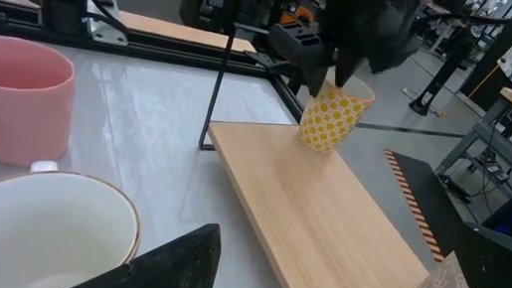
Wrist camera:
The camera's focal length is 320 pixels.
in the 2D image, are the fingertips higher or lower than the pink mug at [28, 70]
lower
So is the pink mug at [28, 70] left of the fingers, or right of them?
left
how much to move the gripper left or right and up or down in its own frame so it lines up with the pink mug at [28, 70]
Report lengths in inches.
left 11.1 in, up 1.9 in
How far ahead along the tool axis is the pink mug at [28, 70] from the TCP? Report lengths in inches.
9.2 in
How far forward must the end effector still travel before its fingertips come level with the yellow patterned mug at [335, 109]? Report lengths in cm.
34.6 cm
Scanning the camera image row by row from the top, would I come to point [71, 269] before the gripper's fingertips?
no
